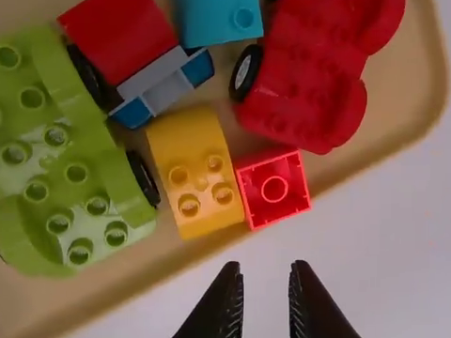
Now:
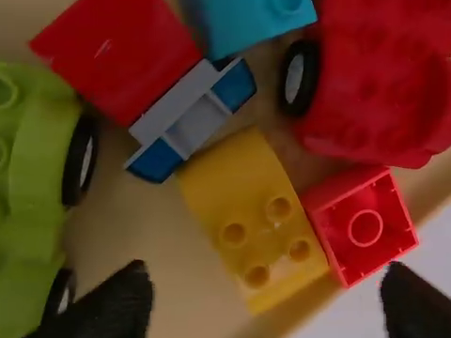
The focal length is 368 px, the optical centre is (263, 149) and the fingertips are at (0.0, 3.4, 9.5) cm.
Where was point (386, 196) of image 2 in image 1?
[294, 170]
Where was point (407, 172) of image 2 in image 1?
[315, 156]
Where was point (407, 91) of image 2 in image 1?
[319, 97]
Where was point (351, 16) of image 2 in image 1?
[289, 37]
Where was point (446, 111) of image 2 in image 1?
[344, 116]
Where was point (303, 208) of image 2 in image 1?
[233, 168]
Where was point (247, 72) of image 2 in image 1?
[209, 60]
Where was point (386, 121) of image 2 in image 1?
[303, 116]
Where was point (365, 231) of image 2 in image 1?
[273, 191]
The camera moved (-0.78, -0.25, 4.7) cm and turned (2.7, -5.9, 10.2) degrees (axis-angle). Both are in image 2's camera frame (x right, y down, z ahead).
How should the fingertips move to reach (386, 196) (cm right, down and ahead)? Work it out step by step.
Match in image 1: (294, 170)
Lens distortion: small
With the camera's turn undone = (294, 170) rotated by (-2.7, 5.9, -10.2) degrees = (337, 178)
Parallax in x = 337 − 386 = -49 px
Pixels from centre = 337 − 263 = 74 px
Depth = (focal length × move right − pixels from centre × move ahead) / parallax = (368 × (-0.78) − 74 × 4.7) / (-49) = (-287.04 − 347.8) / (-49) = -634.84 / (-49) = 13.0 cm
Right of the camera = (x − centre x) × depth / focal length = (386 − 263) × 13.0 / 368 = 4.3 cm
Down from the camera = (y − centre y) × depth / focal length = (196 − 149) × 13.0 / 368 = 1.7 cm
Offset = (right, down, depth) − fingertips = (4.3, 1.7, 13.0) − (0.0, 3.4, 9.5) = (4.3, -1.7, 3.5) cm
Between the fingers? no
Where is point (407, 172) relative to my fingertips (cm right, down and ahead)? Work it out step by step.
Match in image 1: (315, 156)
Lens distortion: small
With the camera's turn undone = (315, 156) rotated by (-2.7, 5.9, -10.2) degrees = (356, 161)
Parallax in x = 356 − 407 = -51 px
Pixels from centre = 356 − 263 = 93 px
Depth = (focal length × move right − pixels from centre × move ahead) / parallax = (368 × (-0.78) − 93 × 4.7) / (-51) = (-287.04 − 437.1) / (-51) = -724.14 / (-51) = 14.2 cm
Right of the camera = (x − centre x) × depth / focal length = (407 − 263) × 14.2 / 368 = 5.6 cm
Down from the camera = (y − centre y) × depth / focal length = (172 − 149) × 14.2 / 368 = 0.9 cm
Offset = (right, down, depth) − fingertips = (5.6, 0.9, 14.2) − (0.0, 3.4, 9.5) = (5.6, -2.5, 4.7) cm
Between the fingers? no
